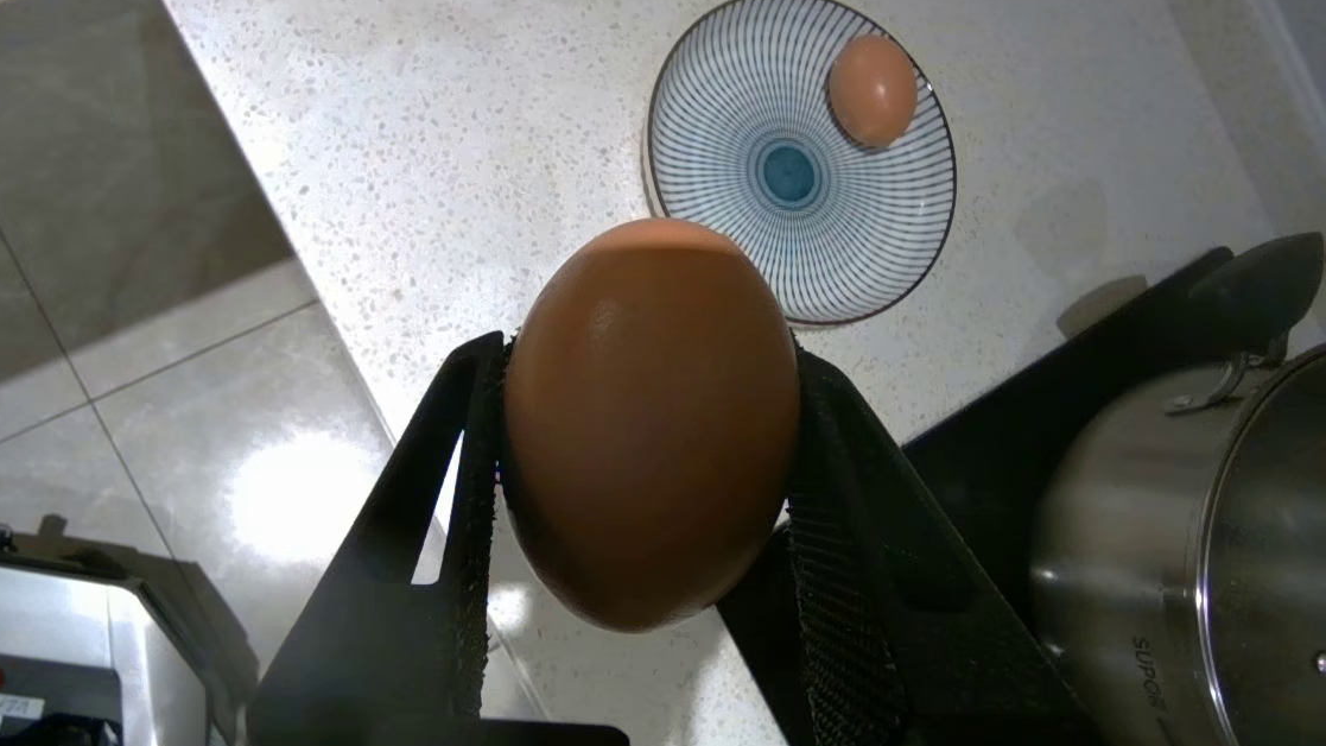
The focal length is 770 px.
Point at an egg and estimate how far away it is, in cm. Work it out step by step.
Pixel: (875, 98)
Edge pixels: (873, 35), (873, 146)
Apparent span = 146 − 35 = 111 px
True span ≈ 5.7 cm
Depth = focal length × true span ÷ apparent span = 770 × 5.7 ÷ 111 = 39.5 cm
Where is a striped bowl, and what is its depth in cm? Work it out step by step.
Pixel: (832, 208)
Edge pixels: (676, 46), (936, 256)
Apparent span = √((936 − 676)² + (256 − 46)²) = 334 px
True span ≈ 17.9 cm
Depth = focal length × true span ÷ apparent span = 770 × 17.9 ÷ 334 = 41.3 cm
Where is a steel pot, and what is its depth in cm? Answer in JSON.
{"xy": [1180, 535], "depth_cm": 33.4}
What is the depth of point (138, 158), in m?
1.112
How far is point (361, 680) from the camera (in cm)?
7.2
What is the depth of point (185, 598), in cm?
109.8
